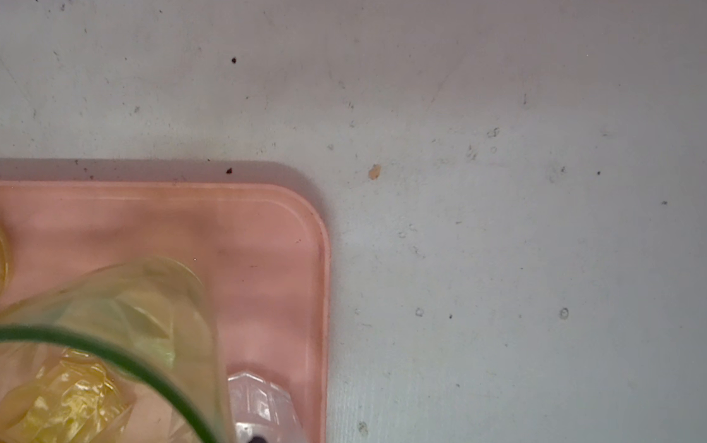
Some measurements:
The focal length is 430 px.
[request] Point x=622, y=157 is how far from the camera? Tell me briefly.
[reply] Estimated at 10.8 inches.
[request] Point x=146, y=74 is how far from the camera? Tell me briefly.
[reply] Estimated at 8.2 inches.
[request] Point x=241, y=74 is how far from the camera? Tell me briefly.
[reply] Estimated at 8.7 inches.
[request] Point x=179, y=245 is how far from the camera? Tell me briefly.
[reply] Estimated at 8.6 inches.
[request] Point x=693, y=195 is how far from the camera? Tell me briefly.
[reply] Estimated at 11.2 inches.
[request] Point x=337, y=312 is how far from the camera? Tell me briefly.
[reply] Estimated at 9.7 inches.
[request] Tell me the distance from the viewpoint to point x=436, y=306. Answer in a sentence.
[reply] It's about 10.2 inches away.
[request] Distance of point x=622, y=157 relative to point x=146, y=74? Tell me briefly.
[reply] Just about 10.1 inches.
